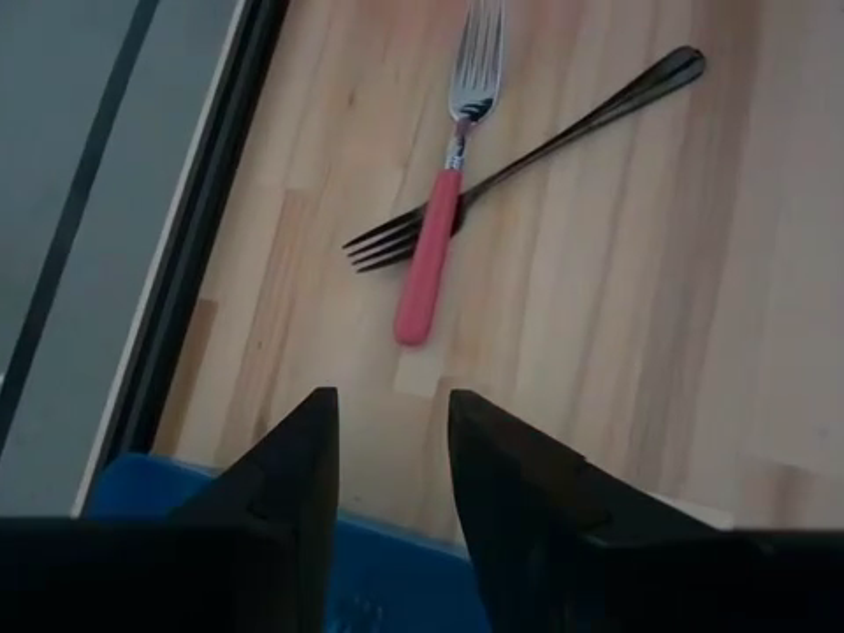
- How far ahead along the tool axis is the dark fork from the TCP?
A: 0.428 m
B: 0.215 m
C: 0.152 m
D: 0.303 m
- B: 0.215 m
